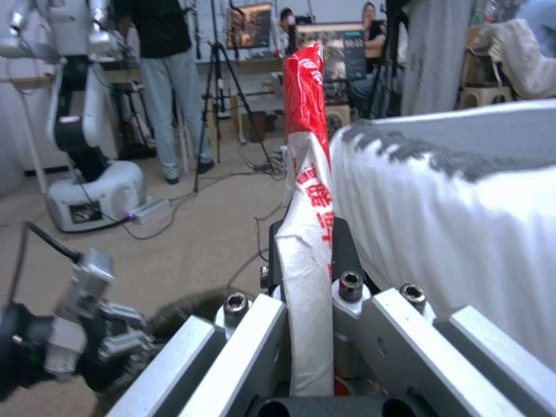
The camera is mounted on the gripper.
### Calculate the distance from the surface at (98,197) to the surface at (226,172). (in feet) Answer in JSON.
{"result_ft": 3.4}

### Hey, which is nearer the camera, the surface at (8,171) or the surface at (98,197)? Answer in JSON.
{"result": "surface at (98,197)"}

### What's the as-the-crow-flies distance from the surface at (250,157) to the surface at (8,171), in feet? Answer in JSON.
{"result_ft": 7.1}

### What depth would a depth sensor at the camera report for the surface at (250,157), in feet? Answer in JSON.
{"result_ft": 9.1}

### I want to know how far the surface at (226,172) is from the camera. (in feet) Answer in JSON.
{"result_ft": 8.2}

### Which is closer to where the photo was taken from, the surface at (65,105) or the surface at (117,154)? Answer in JSON.
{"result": "surface at (65,105)"}

### For the log: distance between the surface at (65,105) and the surface at (117,154), in feet? Answer in JSON.
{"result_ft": 4.3}

### I want to know how far the surface at (59,159) is from the camera. (in feet) Answer in JSON.
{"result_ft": 8.8}

